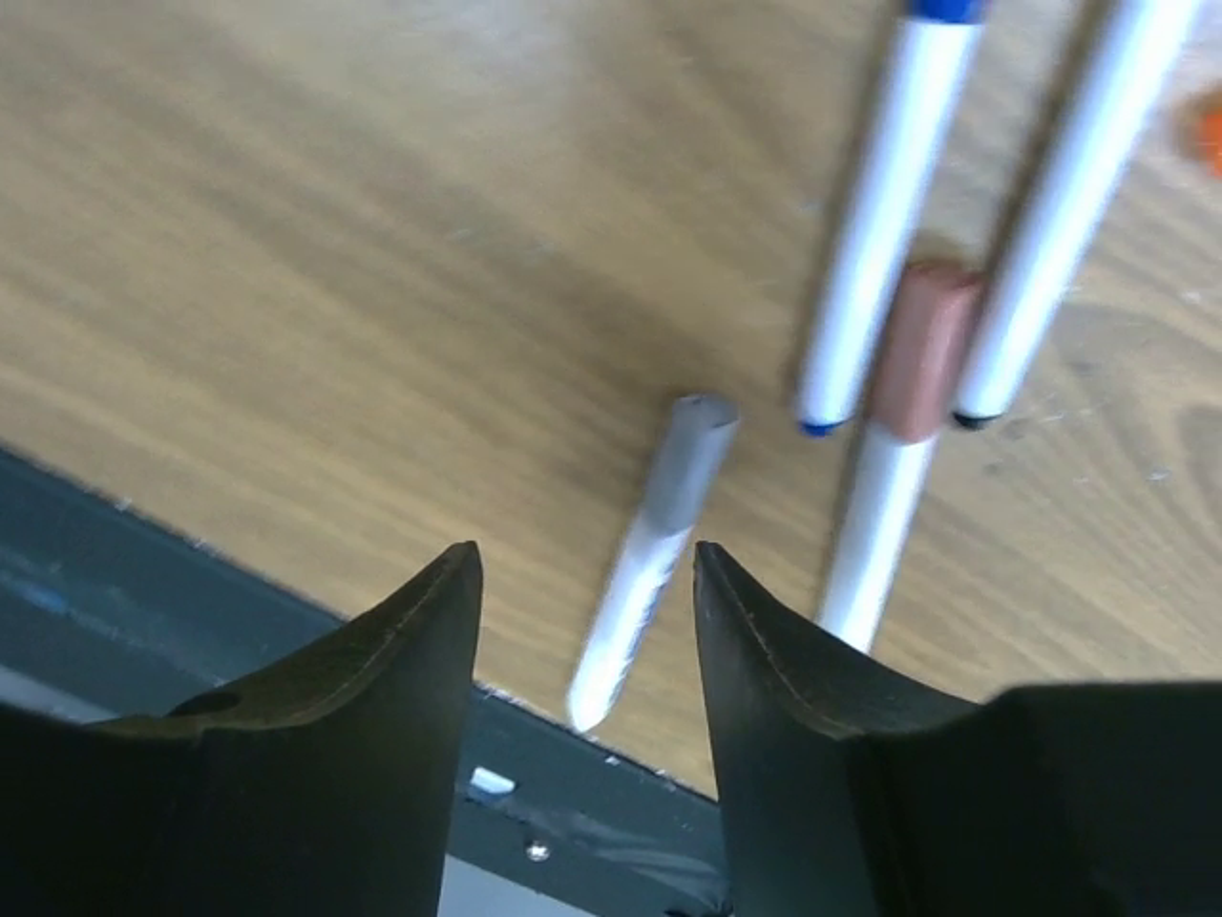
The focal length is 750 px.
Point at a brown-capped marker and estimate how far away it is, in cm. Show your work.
Position in the image: (902, 430)
Opposite edges: (861, 442), (929, 462)
Apparent size = sqrt((929 - 861)^2 + (462 - 442)^2) = 71 px
True size: about 1.4 cm
Distance from the camera = focal length * true size / apparent size = 750 * 1.4 / 71 = 14.8 cm
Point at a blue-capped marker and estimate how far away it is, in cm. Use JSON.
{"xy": [883, 211], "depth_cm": 11.3}
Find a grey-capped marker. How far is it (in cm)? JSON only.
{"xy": [650, 545], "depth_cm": 16.9}
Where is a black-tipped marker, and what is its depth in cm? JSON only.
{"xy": [1074, 201], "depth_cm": 10.7}
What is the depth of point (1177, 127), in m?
0.107
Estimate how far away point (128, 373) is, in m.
0.172
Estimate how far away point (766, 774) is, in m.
0.078
